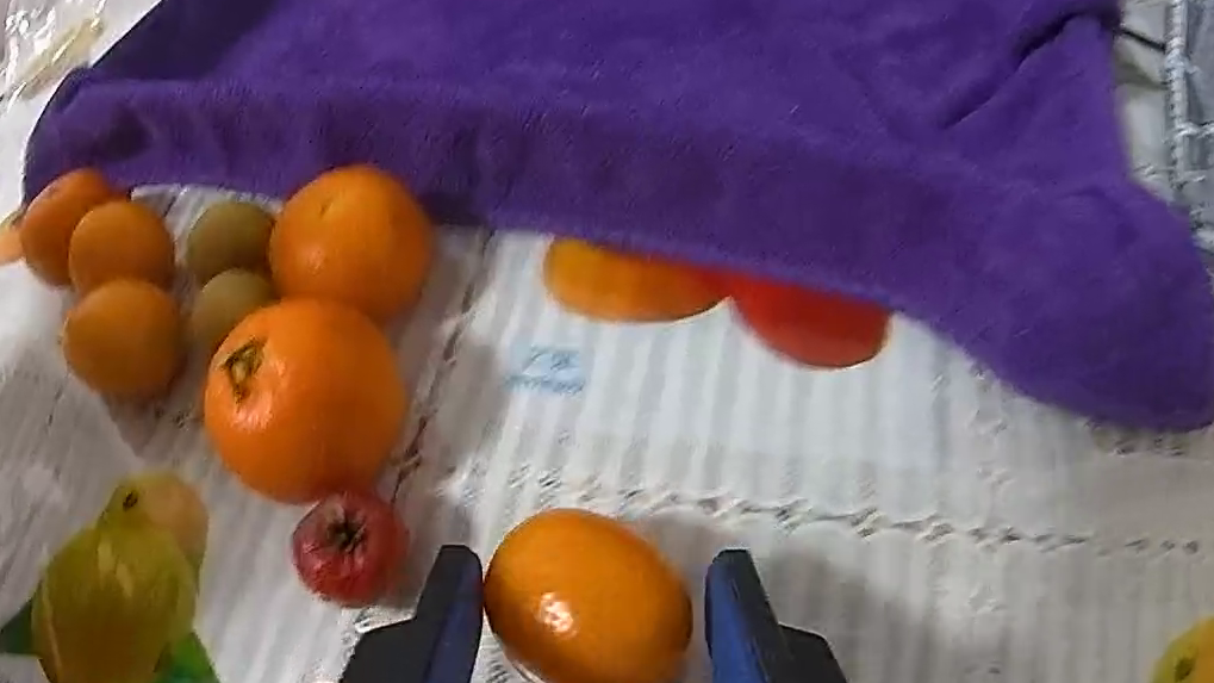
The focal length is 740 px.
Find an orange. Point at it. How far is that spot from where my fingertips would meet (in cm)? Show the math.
Where the fingertips would meet: pixel (600, 585), depth ≈ 12.9 cm
Orange: pixel (589, 607), depth ≈ 10.7 cm
Forward = object depth − fingertip depth = 10.7 − 12.9 = -2.2 cm
Right of the fingertips ≈ -0.2 cm
Down from the fingertips ≈ -0.3 cm
Straight-line distance = √(forward² + right² + down²) = √((-2.2)² + (-0.2)² + (-0.3)²) = 2.2 cm
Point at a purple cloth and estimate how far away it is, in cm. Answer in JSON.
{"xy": [741, 53], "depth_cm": 20.3}
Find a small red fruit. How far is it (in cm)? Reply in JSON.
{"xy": [350, 542], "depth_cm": 12.7}
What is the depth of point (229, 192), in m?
0.212
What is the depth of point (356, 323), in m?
0.142
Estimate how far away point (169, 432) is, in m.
0.167
